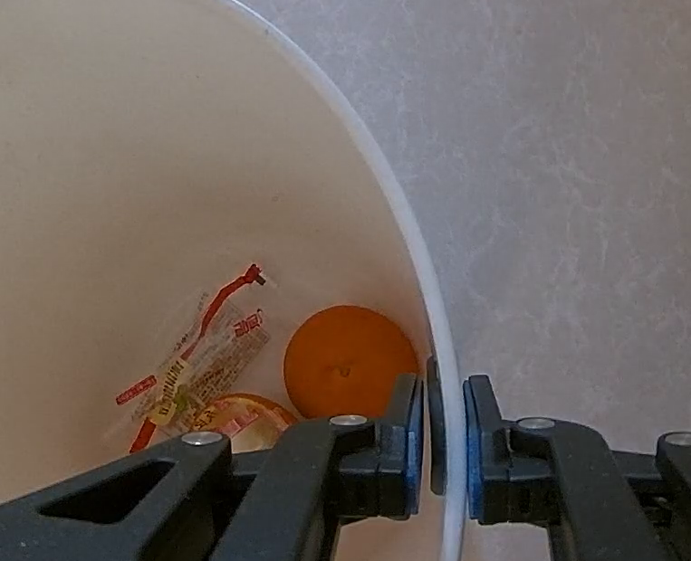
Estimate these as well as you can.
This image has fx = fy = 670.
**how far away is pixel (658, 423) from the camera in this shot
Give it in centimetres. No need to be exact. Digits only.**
33

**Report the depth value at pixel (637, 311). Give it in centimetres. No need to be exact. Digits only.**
34

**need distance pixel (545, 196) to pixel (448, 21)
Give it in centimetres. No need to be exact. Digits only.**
13

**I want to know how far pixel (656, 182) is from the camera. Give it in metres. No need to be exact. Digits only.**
0.35

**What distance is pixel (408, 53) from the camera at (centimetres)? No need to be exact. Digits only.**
40

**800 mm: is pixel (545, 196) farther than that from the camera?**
Nope.

